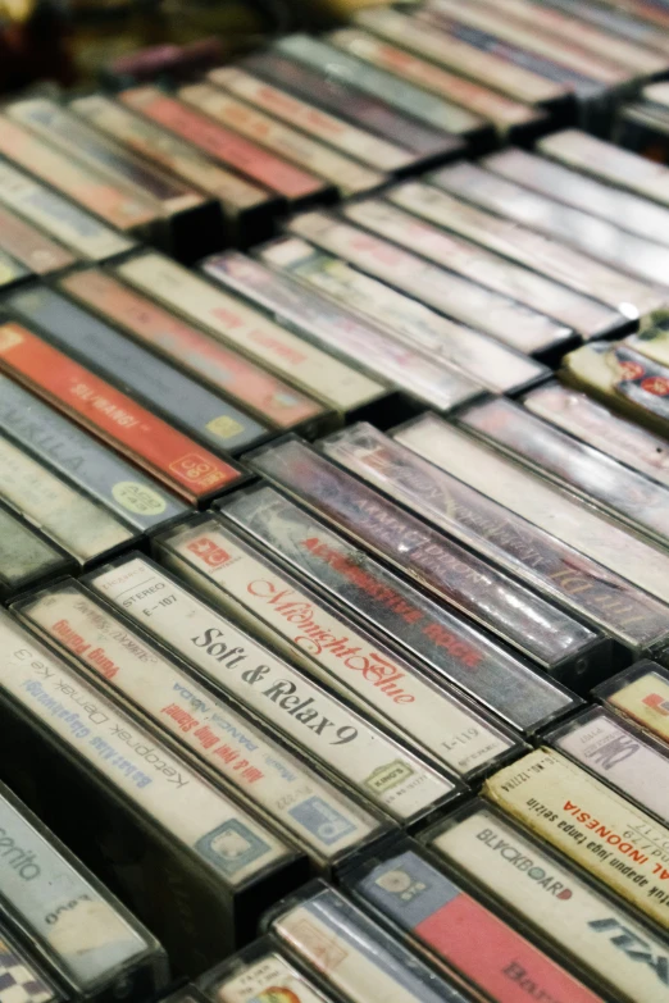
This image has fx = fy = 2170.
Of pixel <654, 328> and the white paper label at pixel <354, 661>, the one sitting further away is pixel <654, 328>.
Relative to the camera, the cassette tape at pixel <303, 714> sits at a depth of 20.5 inches.
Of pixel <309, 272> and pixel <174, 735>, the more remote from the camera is pixel <309, 272>.
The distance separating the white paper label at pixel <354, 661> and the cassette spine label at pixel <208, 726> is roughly 1.7 inches.
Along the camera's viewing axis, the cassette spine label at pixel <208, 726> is 20.3 inches out.
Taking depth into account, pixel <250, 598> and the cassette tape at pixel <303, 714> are 1.7 inches apart.
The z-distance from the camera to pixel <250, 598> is 21.7 inches.
